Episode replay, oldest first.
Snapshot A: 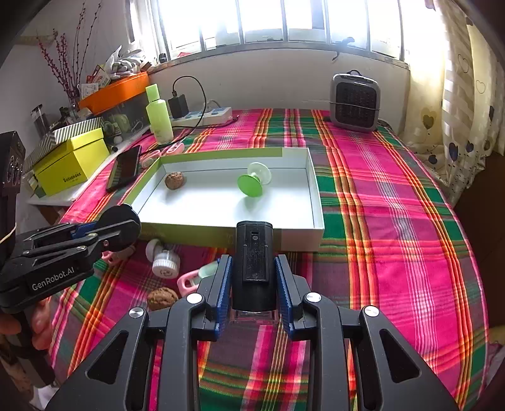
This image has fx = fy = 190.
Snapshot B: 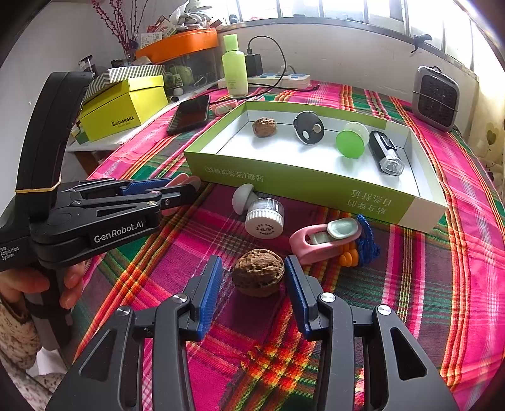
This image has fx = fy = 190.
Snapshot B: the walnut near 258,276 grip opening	2.8 cm
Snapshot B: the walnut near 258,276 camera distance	10.1 cm
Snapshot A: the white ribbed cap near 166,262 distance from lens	16.2 cm
